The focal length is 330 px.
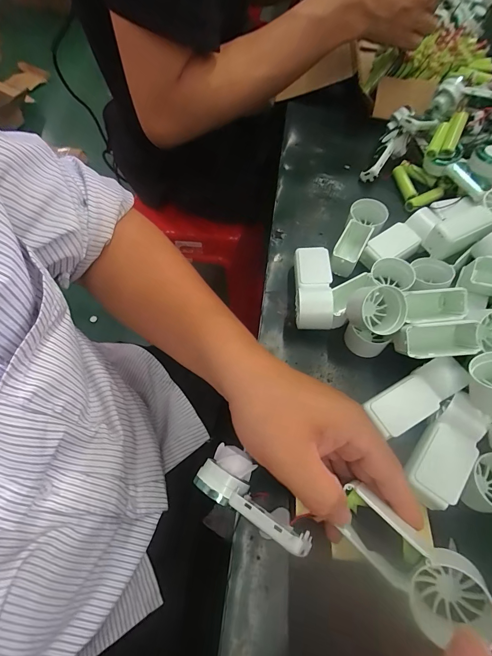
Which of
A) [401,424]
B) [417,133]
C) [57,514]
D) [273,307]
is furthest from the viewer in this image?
[417,133]

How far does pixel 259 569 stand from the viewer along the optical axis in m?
0.241

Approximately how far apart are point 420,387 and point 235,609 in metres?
0.211

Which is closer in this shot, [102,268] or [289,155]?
[102,268]

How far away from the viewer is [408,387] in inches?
10.75

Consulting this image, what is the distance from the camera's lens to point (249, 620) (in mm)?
224

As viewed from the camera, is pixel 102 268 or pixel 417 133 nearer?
pixel 102 268

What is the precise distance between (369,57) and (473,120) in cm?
33.3

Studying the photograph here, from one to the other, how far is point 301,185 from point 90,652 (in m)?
0.547

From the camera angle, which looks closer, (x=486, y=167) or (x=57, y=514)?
(x=57, y=514)

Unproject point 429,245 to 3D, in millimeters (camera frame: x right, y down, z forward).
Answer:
(186, -84, 340)

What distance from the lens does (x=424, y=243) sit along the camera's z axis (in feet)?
1.127

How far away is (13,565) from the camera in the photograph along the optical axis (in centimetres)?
20.3

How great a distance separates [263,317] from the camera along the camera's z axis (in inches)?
13.37

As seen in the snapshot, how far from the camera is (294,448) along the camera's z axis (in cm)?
18.2

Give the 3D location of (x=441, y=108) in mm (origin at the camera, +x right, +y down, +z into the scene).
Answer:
(251, -282, 430)

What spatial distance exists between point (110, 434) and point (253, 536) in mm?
137

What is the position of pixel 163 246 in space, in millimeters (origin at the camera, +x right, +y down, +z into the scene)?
(-74, -74, 302)

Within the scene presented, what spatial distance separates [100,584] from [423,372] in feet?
1.010

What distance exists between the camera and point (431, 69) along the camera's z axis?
0.498m

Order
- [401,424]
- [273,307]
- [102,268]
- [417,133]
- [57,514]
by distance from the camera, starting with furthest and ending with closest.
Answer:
[417,133]
[273,307]
[102,268]
[401,424]
[57,514]

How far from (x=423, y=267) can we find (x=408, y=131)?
196mm

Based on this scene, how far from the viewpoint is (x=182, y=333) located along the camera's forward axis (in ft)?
0.824
